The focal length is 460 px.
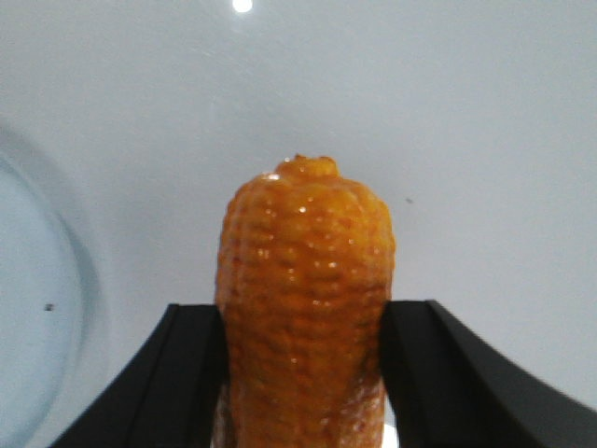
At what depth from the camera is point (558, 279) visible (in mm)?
241

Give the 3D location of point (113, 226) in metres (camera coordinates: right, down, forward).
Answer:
(-0.093, 0.007, 0.236)

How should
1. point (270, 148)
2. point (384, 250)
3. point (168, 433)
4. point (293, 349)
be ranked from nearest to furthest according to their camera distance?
1. point (168, 433)
2. point (293, 349)
3. point (384, 250)
4. point (270, 148)

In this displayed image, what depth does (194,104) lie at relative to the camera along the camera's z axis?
0.242 meters

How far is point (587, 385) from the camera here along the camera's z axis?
0.777ft

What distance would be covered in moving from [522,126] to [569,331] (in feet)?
0.358

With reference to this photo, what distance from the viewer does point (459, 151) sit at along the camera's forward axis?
0.244 meters

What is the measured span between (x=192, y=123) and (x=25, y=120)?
3.35 inches

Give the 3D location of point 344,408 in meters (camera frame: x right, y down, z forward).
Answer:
(0.011, 0.044, 0.105)

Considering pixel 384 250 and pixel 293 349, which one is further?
pixel 384 250

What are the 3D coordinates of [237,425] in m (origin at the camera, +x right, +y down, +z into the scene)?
(-0.014, 0.050, 0.110)

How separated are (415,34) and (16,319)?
25.3cm

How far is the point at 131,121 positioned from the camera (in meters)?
0.241

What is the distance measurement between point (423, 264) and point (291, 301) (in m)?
0.155

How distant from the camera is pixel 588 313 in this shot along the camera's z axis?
0.240 meters

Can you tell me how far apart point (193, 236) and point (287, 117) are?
80mm

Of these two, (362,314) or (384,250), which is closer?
(362,314)

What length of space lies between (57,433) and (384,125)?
22.7cm

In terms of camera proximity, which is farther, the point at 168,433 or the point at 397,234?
the point at 397,234

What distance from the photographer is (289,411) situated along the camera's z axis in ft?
0.335

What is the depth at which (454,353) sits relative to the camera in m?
0.091

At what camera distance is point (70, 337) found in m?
0.231

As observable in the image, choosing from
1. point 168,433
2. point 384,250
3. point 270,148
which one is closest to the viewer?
point 168,433
